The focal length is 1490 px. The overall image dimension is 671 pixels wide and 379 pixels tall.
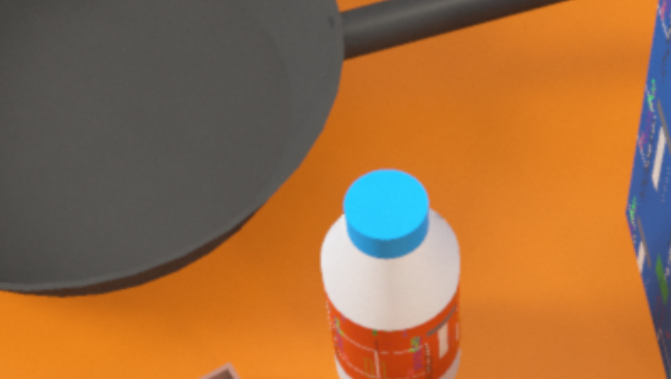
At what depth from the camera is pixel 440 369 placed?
0.589 m

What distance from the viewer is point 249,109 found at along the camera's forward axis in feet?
2.278

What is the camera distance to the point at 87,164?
682mm

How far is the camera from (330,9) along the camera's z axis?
26.50 inches

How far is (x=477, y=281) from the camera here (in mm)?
636

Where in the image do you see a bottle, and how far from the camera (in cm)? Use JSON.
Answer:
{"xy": [392, 293], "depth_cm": 53.7}

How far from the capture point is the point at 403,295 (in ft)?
1.765

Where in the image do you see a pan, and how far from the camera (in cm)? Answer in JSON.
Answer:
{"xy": [110, 71], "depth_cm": 71.3}
